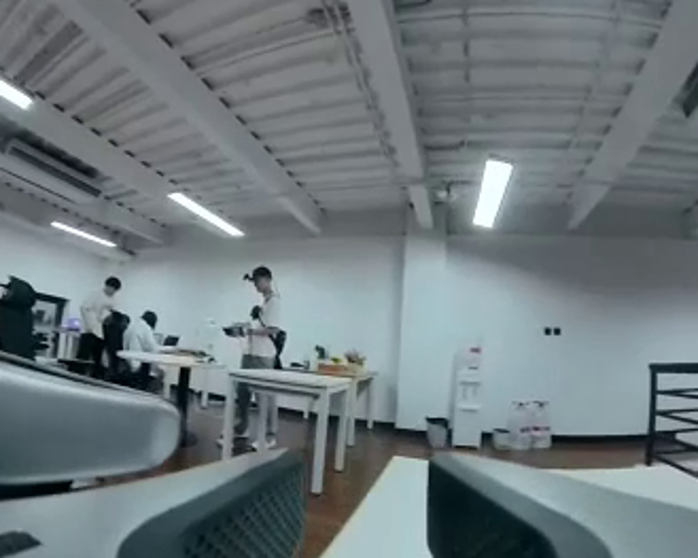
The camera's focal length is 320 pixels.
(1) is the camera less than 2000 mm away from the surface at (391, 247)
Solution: No.
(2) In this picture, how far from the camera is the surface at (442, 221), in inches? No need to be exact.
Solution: Roughly 154 in from the viewpoint.
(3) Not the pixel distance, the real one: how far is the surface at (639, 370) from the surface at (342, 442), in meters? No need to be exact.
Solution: Approximately 3.49 m.
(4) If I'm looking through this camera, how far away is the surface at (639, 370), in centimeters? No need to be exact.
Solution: About 285 cm.
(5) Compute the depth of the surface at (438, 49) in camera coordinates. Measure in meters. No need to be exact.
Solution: That's 1.87 m.
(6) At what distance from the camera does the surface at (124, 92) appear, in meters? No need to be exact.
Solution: It's roughly 2.34 m from the lens.
